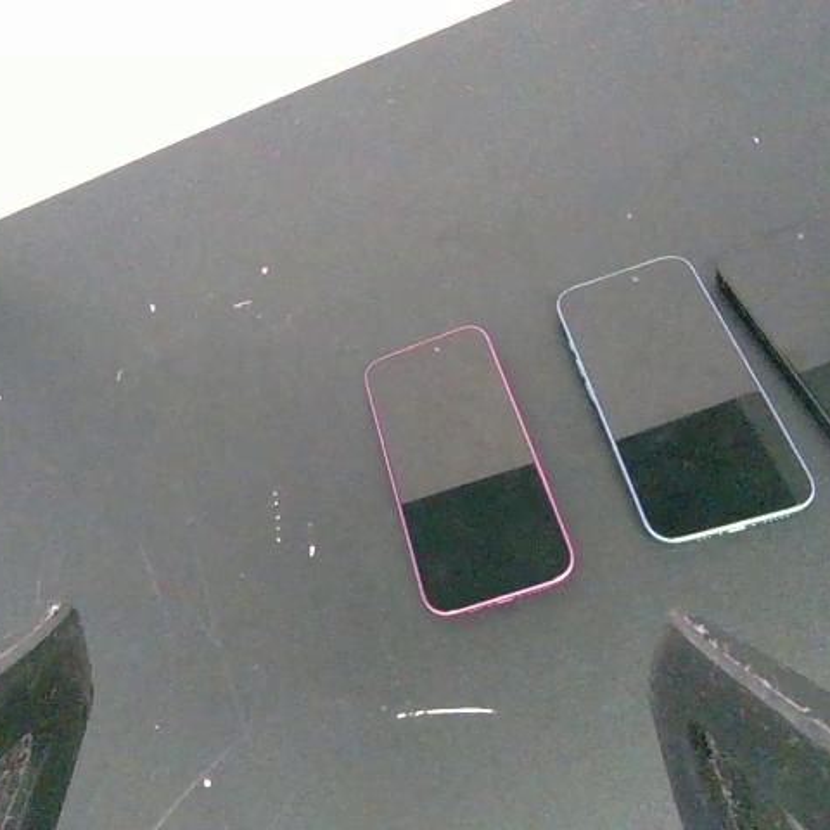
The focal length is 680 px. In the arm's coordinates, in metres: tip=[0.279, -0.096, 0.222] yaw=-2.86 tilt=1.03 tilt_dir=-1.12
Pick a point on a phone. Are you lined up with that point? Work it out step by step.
Phone: pixel (488, 540)
Going straight down, the gripper lands at: (514, 776)
Gap right in the picture ≈ -0.001 m
Gap up in the picture ≈ 0.099 m
Picture right, in the arm's axes = (cos(yaw), sin(yaw)) = (cos(-2.86), sin(-2.86)) = (-0.961, -0.278)
Picture up, in the arm's axes = (-sin(yaw), cos(yaw)) = (0.278, -0.961)
Move = gap right * picture right + gap up * picture up = -0.001 * (-0.961, -0.278) + 0.099 * (0.278, -0.961) = (0.028, -0.095) m
Target = tip + move = (0.279, -0.096) + (0.028, -0.095) = (0.307, -0.191) m
Length of the move = sqrt(0.028^2 + (-0.095)^2) = 0.099 m
Lined up (within 0.02 m)? 0.099 >= 0.02, so no
